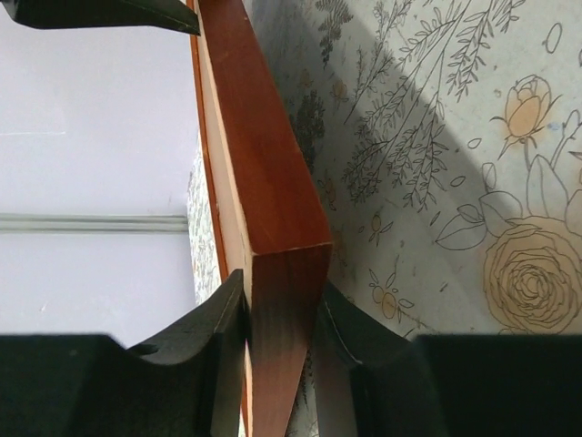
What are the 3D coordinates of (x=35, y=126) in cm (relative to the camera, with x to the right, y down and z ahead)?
(-44.4, -16.0, 66.9)

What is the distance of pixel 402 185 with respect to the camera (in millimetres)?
184

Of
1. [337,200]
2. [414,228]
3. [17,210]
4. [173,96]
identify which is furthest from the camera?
[17,210]

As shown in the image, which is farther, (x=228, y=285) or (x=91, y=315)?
(x=91, y=315)

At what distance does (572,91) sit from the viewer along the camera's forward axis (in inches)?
4.45

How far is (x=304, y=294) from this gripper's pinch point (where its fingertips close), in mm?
46

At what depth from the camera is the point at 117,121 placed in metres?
0.706

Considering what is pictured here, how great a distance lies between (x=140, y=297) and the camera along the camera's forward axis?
78.6cm

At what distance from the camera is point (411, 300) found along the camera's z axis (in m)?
0.176

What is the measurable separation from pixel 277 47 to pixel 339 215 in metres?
0.191

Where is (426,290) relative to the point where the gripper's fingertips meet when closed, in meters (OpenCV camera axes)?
(0.062, 0.011, 0.018)

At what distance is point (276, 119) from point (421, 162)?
0.080 metres

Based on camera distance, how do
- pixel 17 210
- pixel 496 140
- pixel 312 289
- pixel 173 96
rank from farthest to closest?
pixel 17 210 → pixel 173 96 → pixel 496 140 → pixel 312 289

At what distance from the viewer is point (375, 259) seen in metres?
0.203

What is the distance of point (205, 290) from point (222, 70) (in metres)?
0.576

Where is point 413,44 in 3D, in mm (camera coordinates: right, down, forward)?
(56, -79, 178)

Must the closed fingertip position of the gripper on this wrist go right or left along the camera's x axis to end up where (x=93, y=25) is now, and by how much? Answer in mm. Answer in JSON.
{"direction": "left", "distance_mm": 75}

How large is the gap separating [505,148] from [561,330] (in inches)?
2.37

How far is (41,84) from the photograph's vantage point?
0.619m

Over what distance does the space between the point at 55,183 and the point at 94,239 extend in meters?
0.143

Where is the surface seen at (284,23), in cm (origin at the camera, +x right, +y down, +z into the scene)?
(-0.6, -16.7, 33.4)

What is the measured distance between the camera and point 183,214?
3.045ft

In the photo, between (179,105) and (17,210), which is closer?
(179,105)

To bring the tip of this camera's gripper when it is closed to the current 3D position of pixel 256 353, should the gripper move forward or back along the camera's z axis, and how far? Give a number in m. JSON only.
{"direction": "back", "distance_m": 0.031}

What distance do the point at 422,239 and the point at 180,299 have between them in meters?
0.716

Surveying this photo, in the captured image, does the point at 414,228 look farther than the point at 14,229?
No

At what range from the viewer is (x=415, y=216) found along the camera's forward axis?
0.175m
